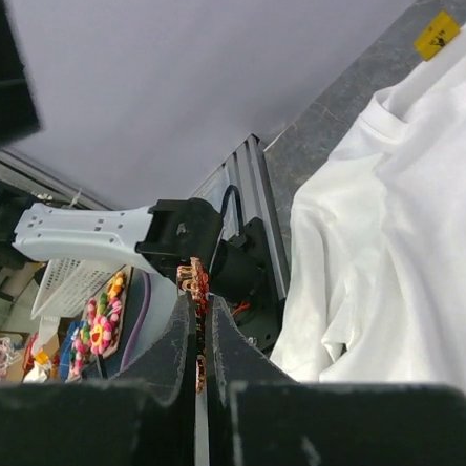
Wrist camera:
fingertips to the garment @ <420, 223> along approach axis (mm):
155
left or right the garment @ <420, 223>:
right
